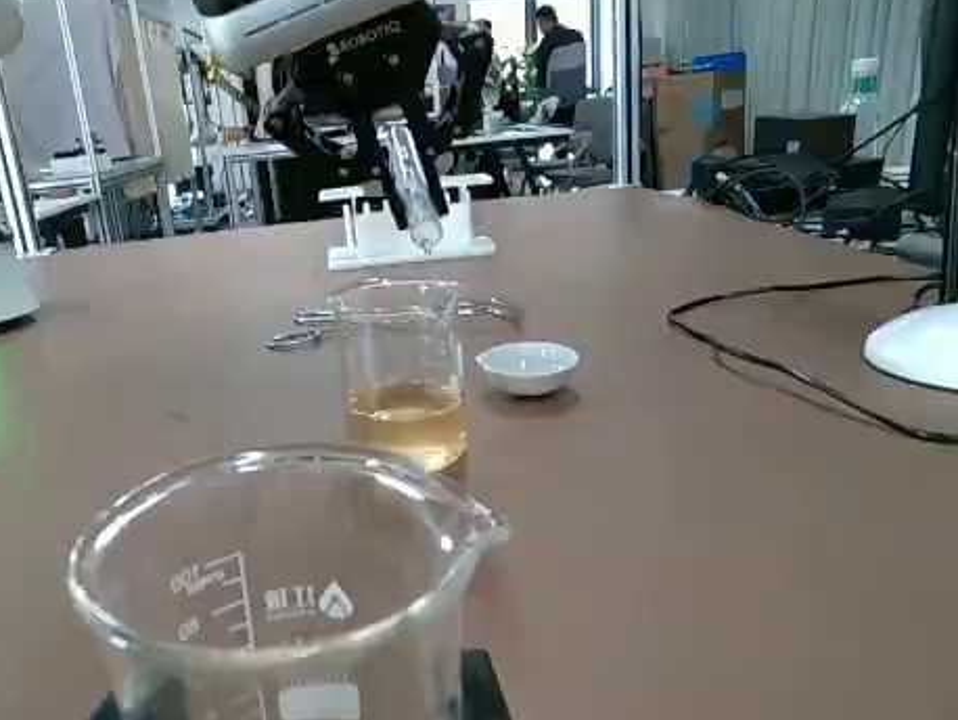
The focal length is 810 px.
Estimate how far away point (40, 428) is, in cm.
60.3
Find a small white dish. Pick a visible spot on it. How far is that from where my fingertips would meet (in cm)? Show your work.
Where the fingertips would meet: at (316, 677), depth ≈ 15.6 cm
Small white dish: at (528, 367), depth ≈ 55.5 cm
Forward = object depth − fingertip depth = 55.5 − 15.6 = 39.9 cm
Right of the fingertips ≈ 12.3 cm
Down from the fingertips ≈ -7.2 cm
Total distance = √(forward² + right² + down²) = √(39.9² + 12.3² + (-7.2)²) = 42.4 cm
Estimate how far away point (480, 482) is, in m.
0.446
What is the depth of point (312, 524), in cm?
16.1
